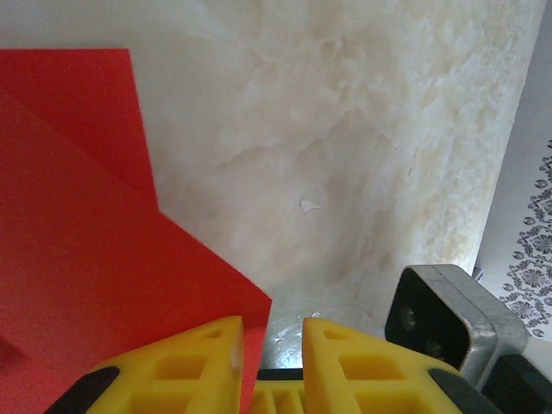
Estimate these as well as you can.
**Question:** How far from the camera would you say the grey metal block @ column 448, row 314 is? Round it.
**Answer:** 0.12 metres.

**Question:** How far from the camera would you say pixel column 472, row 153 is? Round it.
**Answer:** 0.34 metres.

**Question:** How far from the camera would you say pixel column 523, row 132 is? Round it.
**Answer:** 0.49 metres.

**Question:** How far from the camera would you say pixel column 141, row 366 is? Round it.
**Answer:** 0.07 metres.

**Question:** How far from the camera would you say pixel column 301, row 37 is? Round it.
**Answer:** 0.13 metres.

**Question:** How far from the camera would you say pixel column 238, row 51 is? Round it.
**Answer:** 0.11 metres.

